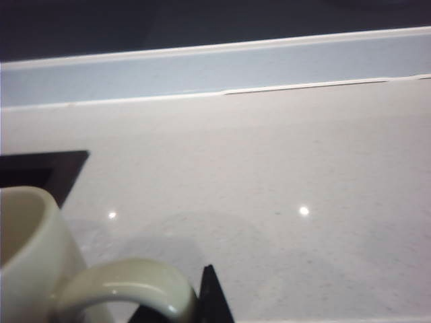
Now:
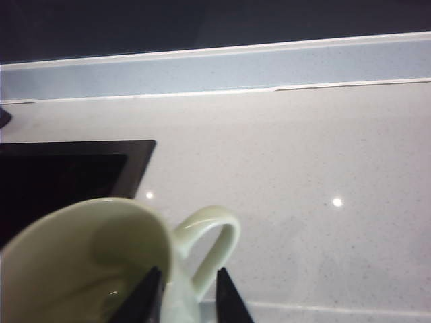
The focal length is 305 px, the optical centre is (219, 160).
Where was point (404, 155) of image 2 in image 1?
[359, 156]
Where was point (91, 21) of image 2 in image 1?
[15, 21]
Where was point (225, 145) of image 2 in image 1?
[168, 153]
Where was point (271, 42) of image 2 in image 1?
[218, 43]
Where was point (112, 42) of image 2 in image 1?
[41, 43]
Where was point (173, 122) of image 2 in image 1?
[111, 131]
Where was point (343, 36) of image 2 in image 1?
[292, 36]
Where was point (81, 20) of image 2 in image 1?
[4, 19]
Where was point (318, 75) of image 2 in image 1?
[269, 77]
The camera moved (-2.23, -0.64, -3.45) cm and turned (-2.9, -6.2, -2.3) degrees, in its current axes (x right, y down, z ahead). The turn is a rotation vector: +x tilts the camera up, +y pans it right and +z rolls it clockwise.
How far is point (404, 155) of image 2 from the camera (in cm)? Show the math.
Same point in image 1: (359, 156)
Lens distortion: small
Corrected for the turn = (359, 156) rotated by (2.9, 6.2, 2.3) degrees = (402, 146)
Shift in y = 146 − 155 = -9 px, too small to triangulate
Depth ≈ 28.8 cm
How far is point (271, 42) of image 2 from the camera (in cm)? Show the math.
Same point in image 1: (218, 43)
Lens distortion: small
Corrected for the turn = (218, 43) rotated by (2.9, 6.2, 2.3) degrees = (257, 25)
Shift in y = 25 − 42 = -17 px
Pixels from centre = 25 − 160 = -135 px
Depth = (focal length × move down − pixels from centre × move ahead) / shift = (305 × (-0.64) − (-135) × (-3.45)) / (-17) = (-195.2 − 465.75) / (-17) = -660.95 / (-17) = 38.9 cm
